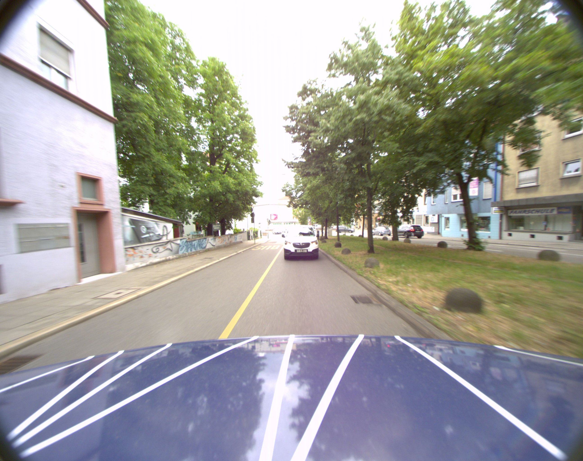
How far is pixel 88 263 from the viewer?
22.6ft

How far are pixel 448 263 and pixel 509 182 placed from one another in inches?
710

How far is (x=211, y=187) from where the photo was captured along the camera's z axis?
565 inches

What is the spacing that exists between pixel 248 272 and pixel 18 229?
607 centimetres

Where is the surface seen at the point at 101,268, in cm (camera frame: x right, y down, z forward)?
(-671, 124, 719)

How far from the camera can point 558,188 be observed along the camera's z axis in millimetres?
14296

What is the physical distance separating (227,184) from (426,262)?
13.0 meters

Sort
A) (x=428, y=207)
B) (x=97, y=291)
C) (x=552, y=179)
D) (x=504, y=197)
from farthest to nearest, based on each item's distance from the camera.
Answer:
(x=428, y=207)
(x=504, y=197)
(x=552, y=179)
(x=97, y=291)

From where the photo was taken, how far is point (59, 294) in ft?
18.3

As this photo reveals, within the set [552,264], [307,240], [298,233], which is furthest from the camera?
[298,233]

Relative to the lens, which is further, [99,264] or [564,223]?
[564,223]

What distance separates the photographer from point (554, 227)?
50.0 feet

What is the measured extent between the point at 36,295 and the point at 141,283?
2.15 metres

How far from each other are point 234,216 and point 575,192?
2594 cm

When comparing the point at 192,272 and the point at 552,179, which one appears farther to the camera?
the point at 552,179

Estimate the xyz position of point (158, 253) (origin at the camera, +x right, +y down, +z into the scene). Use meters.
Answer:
(-6.56, 1.02, 10.02)

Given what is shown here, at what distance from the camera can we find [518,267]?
597 cm

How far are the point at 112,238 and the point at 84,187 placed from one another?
6.11 feet

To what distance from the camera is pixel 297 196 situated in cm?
2327

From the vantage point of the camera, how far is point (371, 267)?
6.69m

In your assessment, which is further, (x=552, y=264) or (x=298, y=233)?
(x=298, y=233)

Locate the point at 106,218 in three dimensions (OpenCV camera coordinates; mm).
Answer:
(-6480, -509, 7120)

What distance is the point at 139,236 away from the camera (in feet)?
29.6
